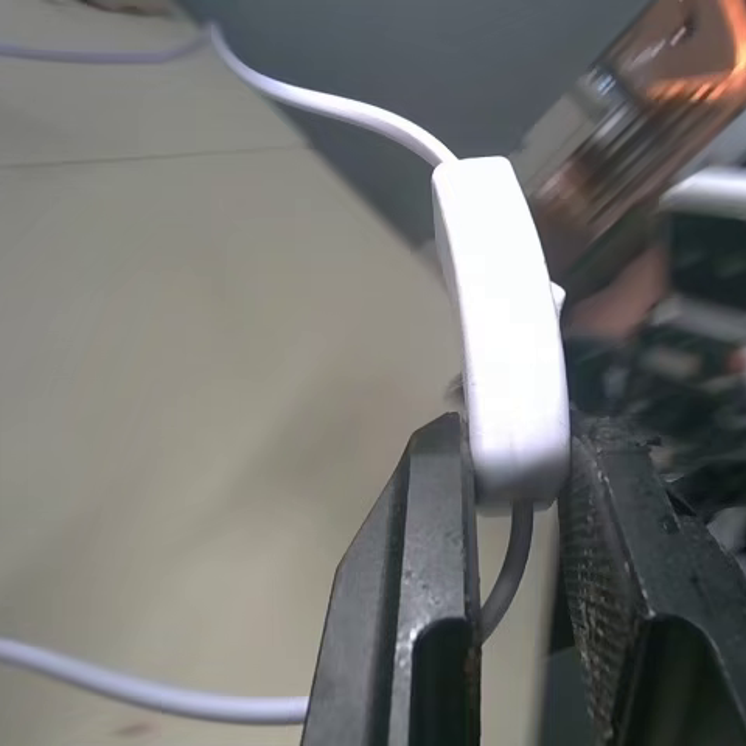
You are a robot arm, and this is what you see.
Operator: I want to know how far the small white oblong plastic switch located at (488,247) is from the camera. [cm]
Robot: 9.4 cm
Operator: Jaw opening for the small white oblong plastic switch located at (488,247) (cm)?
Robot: 1.4 cm
